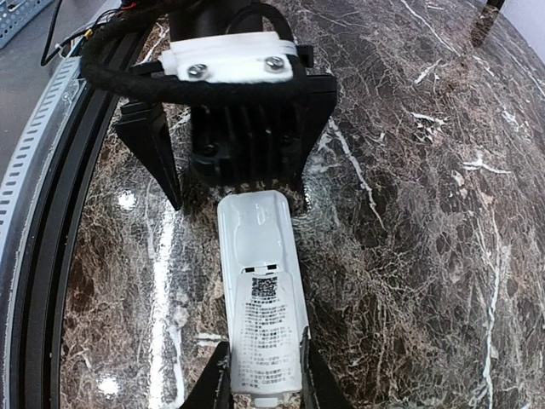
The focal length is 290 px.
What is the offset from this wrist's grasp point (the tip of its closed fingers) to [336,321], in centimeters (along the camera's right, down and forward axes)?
(4.8, 2.5, 8.7)

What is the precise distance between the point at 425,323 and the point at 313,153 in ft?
0.520

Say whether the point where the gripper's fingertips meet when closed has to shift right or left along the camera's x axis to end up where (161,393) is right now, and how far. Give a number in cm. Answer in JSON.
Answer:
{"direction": "left", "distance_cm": 6.9}

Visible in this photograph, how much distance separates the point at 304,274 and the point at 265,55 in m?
0.143

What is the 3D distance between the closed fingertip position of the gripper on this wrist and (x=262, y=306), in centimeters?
2.2

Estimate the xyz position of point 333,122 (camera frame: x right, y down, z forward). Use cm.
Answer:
(6.1, -7.4, 24.9)

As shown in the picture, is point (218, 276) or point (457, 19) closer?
point (218, 276)

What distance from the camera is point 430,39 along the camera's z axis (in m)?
0.322

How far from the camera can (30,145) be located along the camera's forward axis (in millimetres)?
241

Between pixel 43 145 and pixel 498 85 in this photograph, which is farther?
pixel 498 85

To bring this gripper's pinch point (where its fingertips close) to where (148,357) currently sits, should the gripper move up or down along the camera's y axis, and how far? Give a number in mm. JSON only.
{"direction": "down", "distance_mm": 51}

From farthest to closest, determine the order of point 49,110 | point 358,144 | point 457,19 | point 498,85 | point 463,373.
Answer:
point 457,19 > point 498,85 > point 49,110 > point 358,144 > point 463,373

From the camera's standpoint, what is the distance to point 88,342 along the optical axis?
0.170m

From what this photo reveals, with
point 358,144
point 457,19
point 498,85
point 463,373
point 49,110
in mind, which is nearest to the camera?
point 463,373

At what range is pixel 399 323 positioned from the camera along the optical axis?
178 millimetres

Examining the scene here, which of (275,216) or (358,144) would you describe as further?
(358,144)

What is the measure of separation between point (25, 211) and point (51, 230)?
42mm

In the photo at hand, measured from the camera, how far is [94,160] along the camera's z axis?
9.21 inches

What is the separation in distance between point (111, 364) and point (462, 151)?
353mm

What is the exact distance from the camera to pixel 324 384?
0.070 meters

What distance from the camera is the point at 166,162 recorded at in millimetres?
171

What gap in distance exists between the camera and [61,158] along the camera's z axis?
0.773ft

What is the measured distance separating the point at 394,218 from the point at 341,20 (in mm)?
281

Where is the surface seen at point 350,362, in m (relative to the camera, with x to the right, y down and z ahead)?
(0.057, 0.104, 0.168)

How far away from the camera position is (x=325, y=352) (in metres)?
0.171

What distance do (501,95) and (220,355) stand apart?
1.409 ft

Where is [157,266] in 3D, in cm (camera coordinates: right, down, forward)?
(-7.6, 4.3, 19.5)
